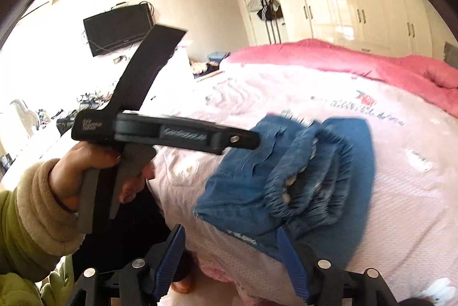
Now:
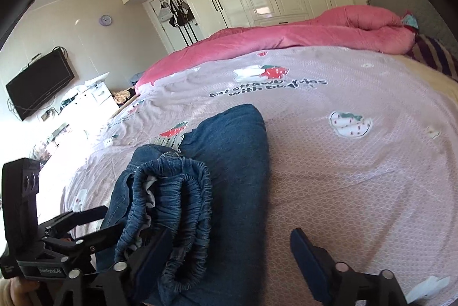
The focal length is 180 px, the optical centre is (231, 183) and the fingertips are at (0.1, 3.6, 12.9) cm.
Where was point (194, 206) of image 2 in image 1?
[339, 169]
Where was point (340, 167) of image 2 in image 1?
[410, 183]
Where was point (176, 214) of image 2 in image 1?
[327, 169]
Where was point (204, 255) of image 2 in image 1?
[342, 203]
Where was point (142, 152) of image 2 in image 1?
[279, 119]
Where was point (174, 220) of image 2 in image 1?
[324, 172]
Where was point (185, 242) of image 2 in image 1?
[329, 191]
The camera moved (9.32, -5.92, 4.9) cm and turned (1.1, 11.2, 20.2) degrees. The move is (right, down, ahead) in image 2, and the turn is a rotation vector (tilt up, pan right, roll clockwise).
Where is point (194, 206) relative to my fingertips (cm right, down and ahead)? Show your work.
Same point in image 1: (339, 169)
Lens distortion: too large to triangulate
Depth by eye ≈ 12.4 cm
Right of the camera = (x − centre x) × depth ÷ focal length = (194 − 231) × 12.4 ÷ 180 = -2.5 cm
Down from the camera = (y − centre y) × depth ÷ focal length = (206 − 183) × 12.4 ÷ 180 = 1.6 cm
Offset = (right, down, depth) − fingertips = (-2.5, 1.6, 12.4) − (0.1, 3.6, 12.9) = (-2.6, -2.0, -0.5) cm
If I closed now, would that point be between the fingertips? no
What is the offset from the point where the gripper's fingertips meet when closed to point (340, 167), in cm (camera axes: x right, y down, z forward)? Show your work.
Same point in image 1: (410, 183)
Lens distortion: too large to triangulate
Depth by eye ≈ 14.0 cm
Right of the camera ≈ 9.8 cm
Down from the camera ≈ -1.4 cm
Offset = (right, down, depth) − fingertips = (9.8, -1.4, 14.0) − (0.1, 3.6, 12.9) = (9.7, -5.0, 1.1) cm
If I closed now, would that point be between the fingertips? no
